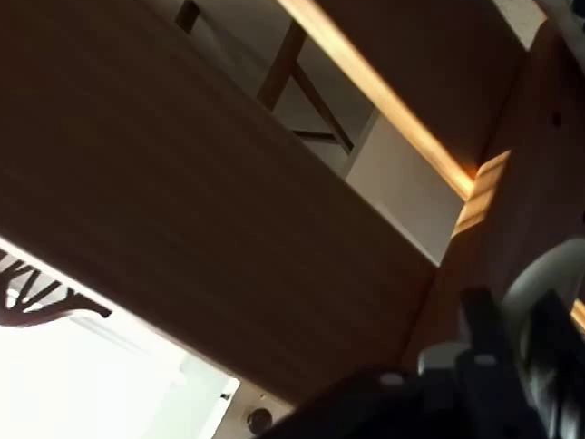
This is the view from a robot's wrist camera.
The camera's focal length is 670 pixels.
Measured in 3D, the distance from the point at [131, 278] to the point at [573, 3] is 31.7 cm.
Measured in 3D, the distance from the point at [442, 7] to the point at [85, 161] is 27.4 cm.
Measured in 3D, the distance from the point at [312, 323] to the point at [55, 129] is 16.9 cm.
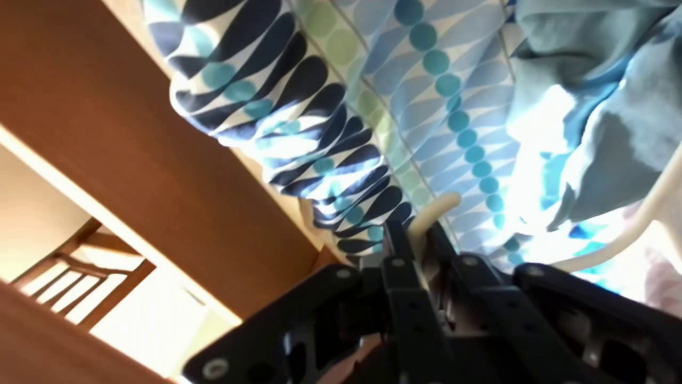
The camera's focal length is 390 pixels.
Measured in 3D, the distance from the point at [2, 356] to the point at [68, 61] is 21.6 cm.
Measured in 3D, the distance from the point at [541, 234] to the point at [308, 183] is 22.7 cm.
Measured in 3D, the distance from the point at [474, 274] to the point at [426, 174] is 22.1 cm.
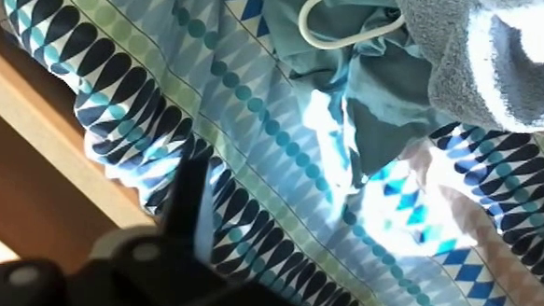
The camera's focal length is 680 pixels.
Measured in 3D, the distance from the point at [470, 24] to the point at [124, 95] is 30.6 cm.
Measured in 3D, the distance from the point at [489, 242] to the point at [335, 67] is 30.6 cm.
Measured in 3D, the distance from the point at [230, 289] to the point at [17, 161] is 69.4 cm.
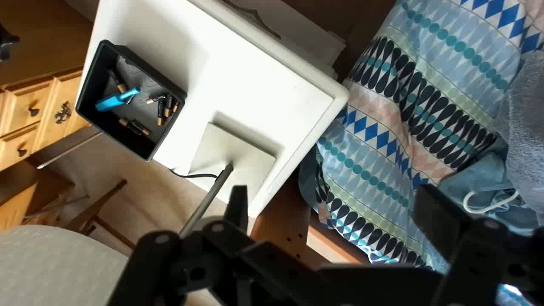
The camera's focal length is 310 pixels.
Measured in 3D, the distance from the point at [364, 216] to the point at [121, 95] is 52.4 cm.
Measured in 3D, the distance from the point at [38, 29] to the point at [334, 194] is 114.3 cm.
Measured in 3D, the distance from the point at [329, 137] to the point at [42, 45] is 101.7 cm.
